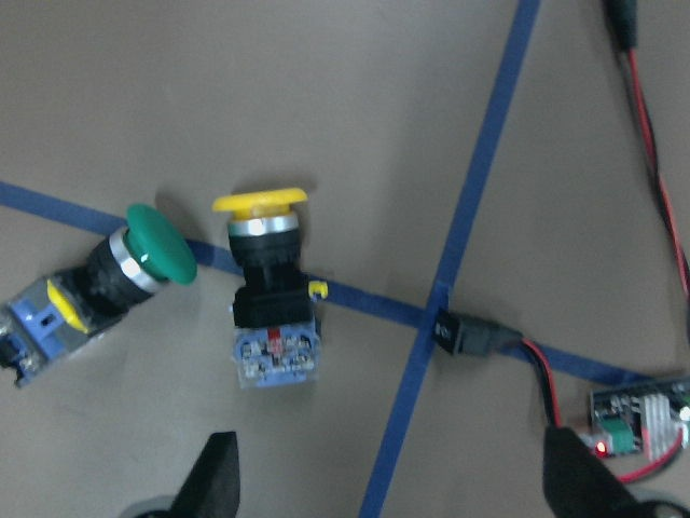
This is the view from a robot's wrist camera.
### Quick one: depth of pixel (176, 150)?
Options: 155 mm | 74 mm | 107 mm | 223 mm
223 mm

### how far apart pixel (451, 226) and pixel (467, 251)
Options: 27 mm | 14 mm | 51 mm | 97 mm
14 mm

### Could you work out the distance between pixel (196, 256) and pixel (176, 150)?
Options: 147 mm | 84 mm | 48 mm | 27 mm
48 mm

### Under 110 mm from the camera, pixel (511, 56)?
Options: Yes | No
No

